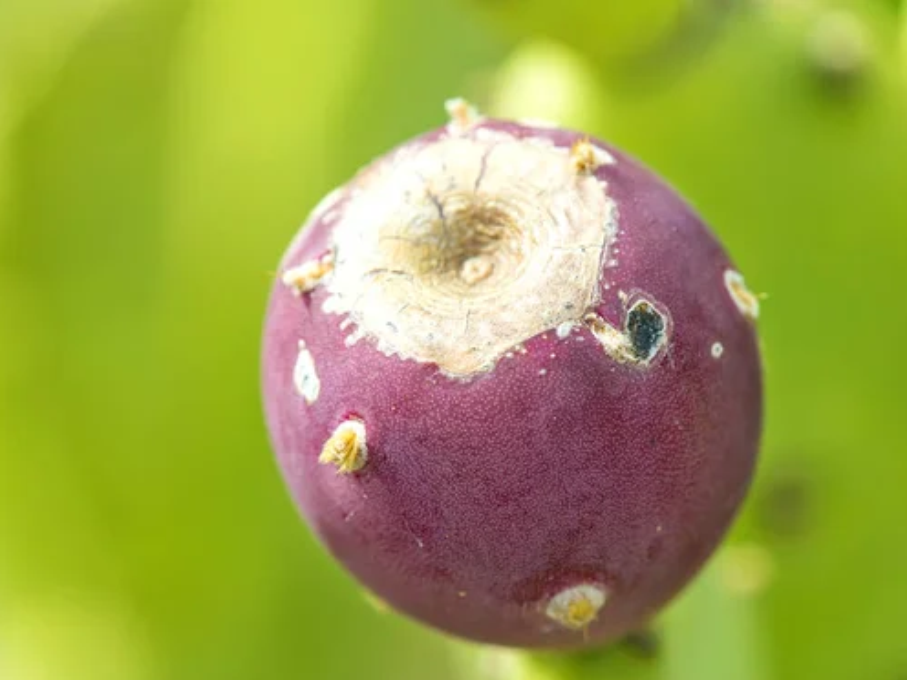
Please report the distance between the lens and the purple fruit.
18.3 cm
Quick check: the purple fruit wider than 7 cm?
No
